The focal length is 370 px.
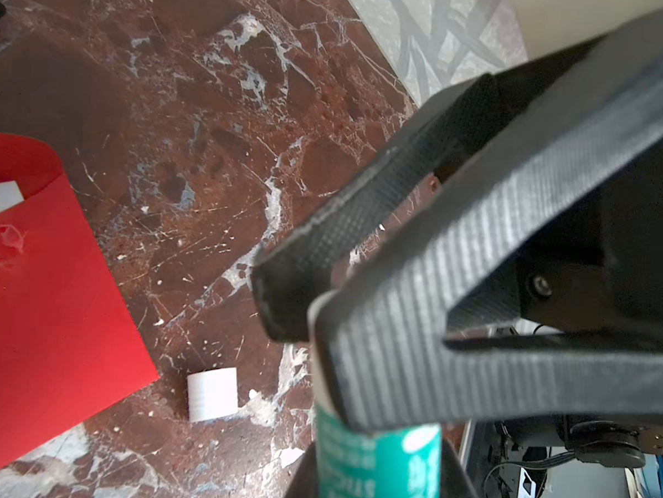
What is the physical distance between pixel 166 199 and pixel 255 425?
0.138 meters

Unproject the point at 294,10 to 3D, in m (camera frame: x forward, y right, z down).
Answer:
(0.378, -0.034, -0.221)

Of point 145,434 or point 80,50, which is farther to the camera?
point 80,50

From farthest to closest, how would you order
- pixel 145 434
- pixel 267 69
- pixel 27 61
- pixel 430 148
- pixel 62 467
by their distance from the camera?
pixel 267 69 > pixel 27 61 > pixel 145 434 > pixel 62 467 > pixel 430 148

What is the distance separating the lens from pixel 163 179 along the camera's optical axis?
0.244 metres

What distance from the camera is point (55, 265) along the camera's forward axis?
19.6cm

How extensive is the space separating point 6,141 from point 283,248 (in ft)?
0.580

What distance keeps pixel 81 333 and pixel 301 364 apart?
0.407ft

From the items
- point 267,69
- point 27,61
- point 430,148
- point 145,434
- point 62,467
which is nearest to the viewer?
point 430,148

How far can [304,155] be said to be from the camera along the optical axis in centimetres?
32.5

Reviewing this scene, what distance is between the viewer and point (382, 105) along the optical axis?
426 mm

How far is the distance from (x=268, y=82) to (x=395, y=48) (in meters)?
0.294

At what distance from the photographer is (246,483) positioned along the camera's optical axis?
217mm

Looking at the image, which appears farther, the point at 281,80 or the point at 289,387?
the point at 281,80

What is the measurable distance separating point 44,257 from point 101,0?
16.3 centimetres

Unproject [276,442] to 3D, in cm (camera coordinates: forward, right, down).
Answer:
(23.4, -3.2, 11.1)

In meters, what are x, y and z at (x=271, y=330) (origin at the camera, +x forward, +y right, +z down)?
(0.075, -0.011, 0.015)

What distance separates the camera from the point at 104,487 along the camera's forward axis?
18.3 cm

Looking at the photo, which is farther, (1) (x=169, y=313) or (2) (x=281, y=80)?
(2) (x=281, y=80)

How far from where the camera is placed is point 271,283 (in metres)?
0.073

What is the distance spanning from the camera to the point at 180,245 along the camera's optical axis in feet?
0.781

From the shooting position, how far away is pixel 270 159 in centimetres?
30.0

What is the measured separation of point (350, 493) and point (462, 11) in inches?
21.75
